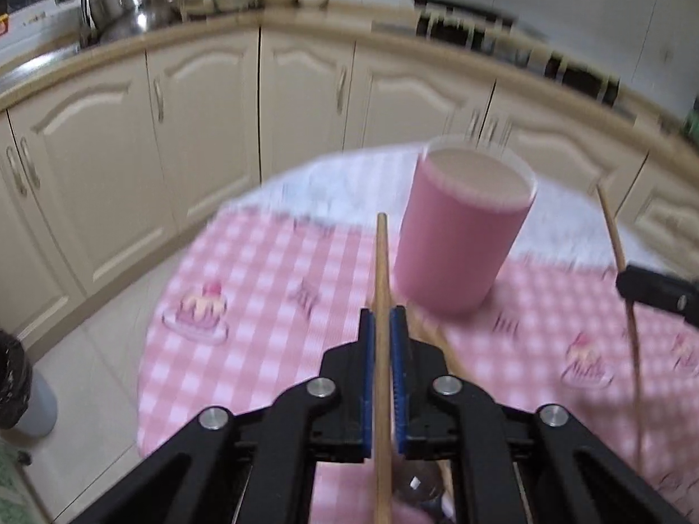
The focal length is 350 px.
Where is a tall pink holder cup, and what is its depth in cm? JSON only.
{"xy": [470, 202], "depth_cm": 19.2}
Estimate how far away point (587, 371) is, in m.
0.228
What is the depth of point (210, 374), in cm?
19.1
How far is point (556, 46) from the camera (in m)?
1.029
